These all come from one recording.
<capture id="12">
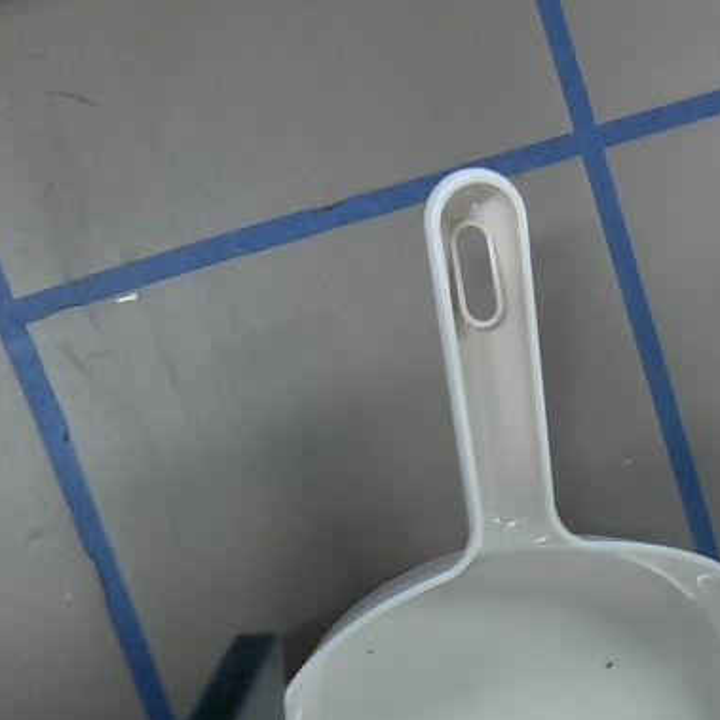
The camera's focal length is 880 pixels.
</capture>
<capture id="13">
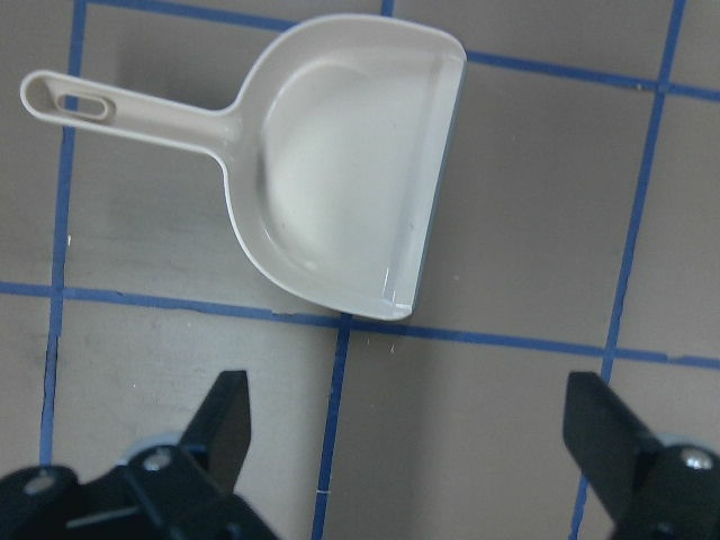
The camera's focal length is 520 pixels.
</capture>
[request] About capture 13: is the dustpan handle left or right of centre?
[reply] Left.
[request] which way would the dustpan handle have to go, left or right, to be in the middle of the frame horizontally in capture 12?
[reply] Left.
